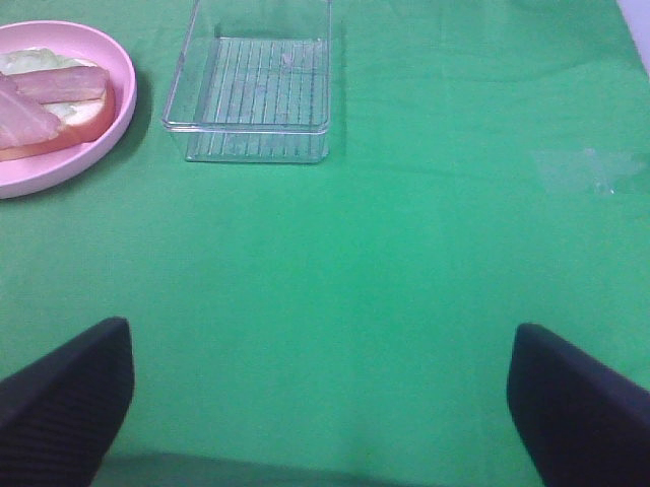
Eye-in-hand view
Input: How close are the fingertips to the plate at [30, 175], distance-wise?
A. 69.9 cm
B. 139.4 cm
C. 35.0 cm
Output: C
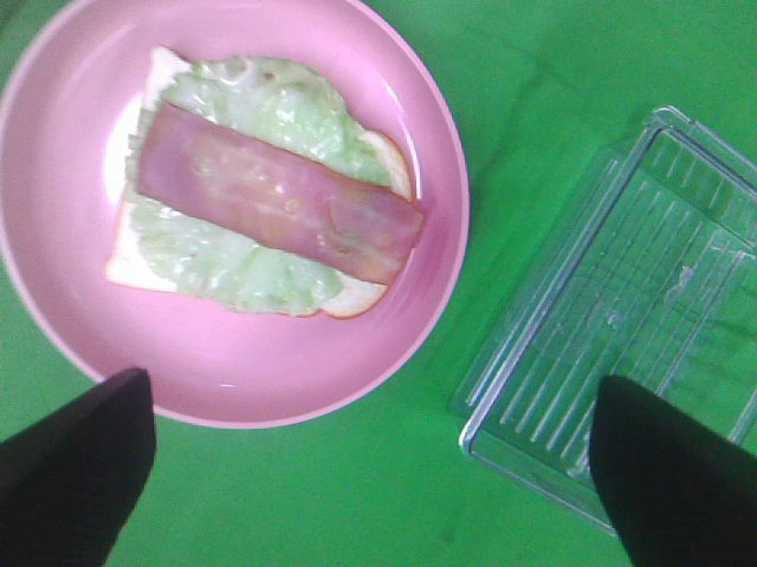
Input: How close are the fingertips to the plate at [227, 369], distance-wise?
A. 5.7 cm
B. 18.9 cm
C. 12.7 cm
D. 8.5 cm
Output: B
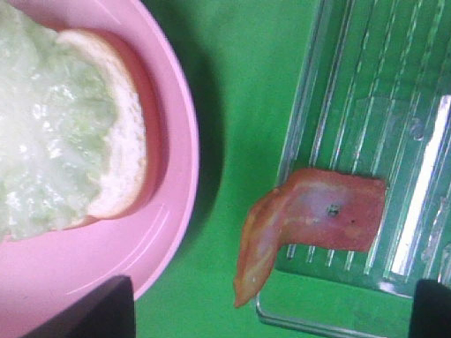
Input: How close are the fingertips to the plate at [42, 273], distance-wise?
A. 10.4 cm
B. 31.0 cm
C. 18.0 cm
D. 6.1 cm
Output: C
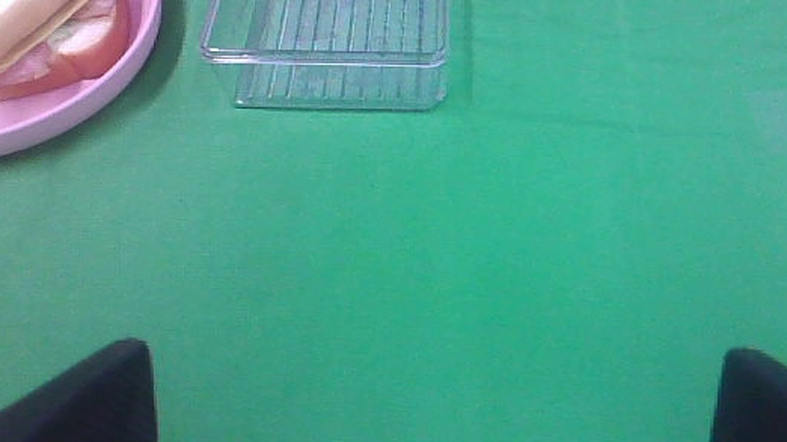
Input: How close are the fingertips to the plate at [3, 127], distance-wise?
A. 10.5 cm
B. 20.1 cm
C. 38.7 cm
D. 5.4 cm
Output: C
